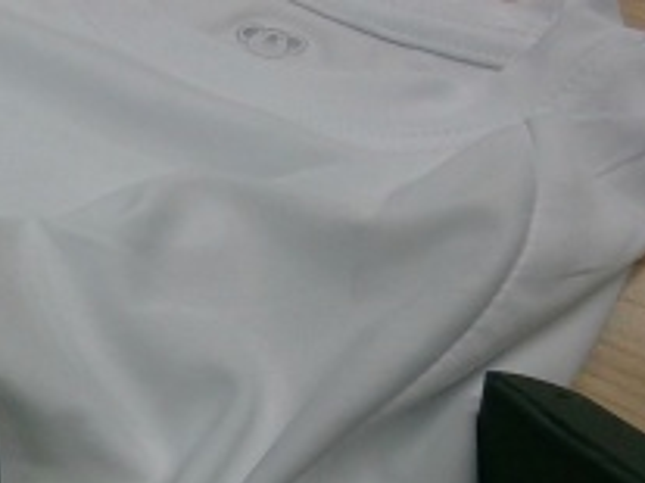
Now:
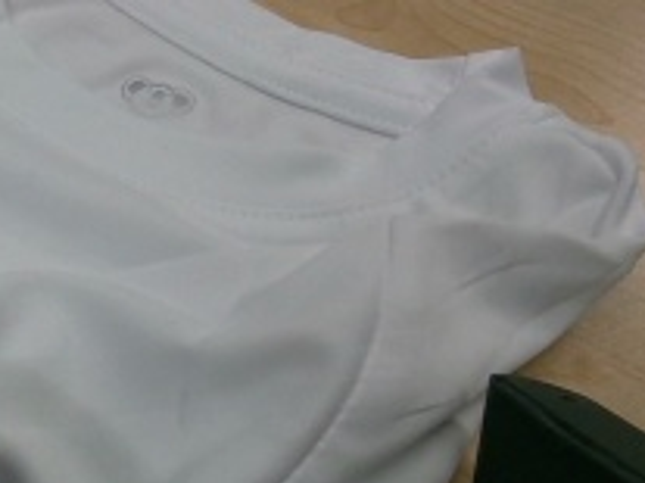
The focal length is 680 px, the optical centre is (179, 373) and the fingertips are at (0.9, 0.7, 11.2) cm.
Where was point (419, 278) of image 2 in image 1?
[565, 160]
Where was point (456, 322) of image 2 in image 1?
[599, 202]
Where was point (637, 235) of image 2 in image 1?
out of view
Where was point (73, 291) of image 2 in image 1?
[235, 188]
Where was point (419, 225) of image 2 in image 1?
[556, 121]
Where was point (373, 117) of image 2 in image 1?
[477, 51]
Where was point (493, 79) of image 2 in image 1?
[593, 10]
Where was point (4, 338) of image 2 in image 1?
[178, 227]
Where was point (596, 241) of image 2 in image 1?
out of view
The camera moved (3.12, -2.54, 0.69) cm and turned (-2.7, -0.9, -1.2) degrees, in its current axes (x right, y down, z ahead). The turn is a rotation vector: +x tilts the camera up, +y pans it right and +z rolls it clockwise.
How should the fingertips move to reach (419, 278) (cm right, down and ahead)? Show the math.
Match in image 1: (565, 160)
Lens distortion: small
Without the rotation = (565, 160) rotated by (2.7, 0.9, 1.2) degrees = (590, 131)
Parallax in x = 590 - 419 = 171 px
Pixels from centre = 590 - 179 = 411 px
Depth = (focal length · move right - pixels from centre · move ahead) / parallax = (680 · 3.12 - 411 · 0.69) / 171 = (2121.6 - 283.59) / 171 = 1838.01 / 171 = 10.7 cm
Right of the camera = (x - centre x) · depth / focal length = (419 - 179) · 10.7 / 680 = 3.8 cm
Down from the camera = (y - centre y) · depth / focal length = (278 - 373) · 10.7 / 680 = -1.5 cm
From the fingertips = (right, down, depth) - fingertips = (3.8, -1.5, 10.7) - (0.9, 0.7, 11.2) = (2.9, -2.2, -0.5) cm
Would the fingertips close on that exact spot? no
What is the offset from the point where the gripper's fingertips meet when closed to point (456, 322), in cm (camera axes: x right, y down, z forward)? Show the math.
Match in image 1: (599, 202)
Lens distortion: small
Without the rotation = (599, 202) rotated by (2.7, 0.9, 1.2) degrees = (623, 175)
Parallax in x = 623 - 456 = 167 px
Pixels from centre = 623 - 179 = 444 px
Depth = (focal length · move right - pixels from centre · move ahead) / parallax = (680 · 3.12 - 444 · 0.69) / 167 = (2121.6 - 306.36) / 167 = 1815.24 / 167 = 10.9 cm
Right of the camera = (x - centre x) · depth / focal length = (456 - 179) · 10.9 / 680 = 4.4 cm
Down from the camera = (y - centre y) · depth / focal length = (322 - 373) · 10.9 / 680 = -0.8 cm
From the fingertips = (right, down, depth) - fingertips = (4.4, -0.8, 10.9) - (0.9, 0.7, 11.2) = (3.5, -1.5, -0.3) cm
Would the fingertips close on that exact spot? maybe
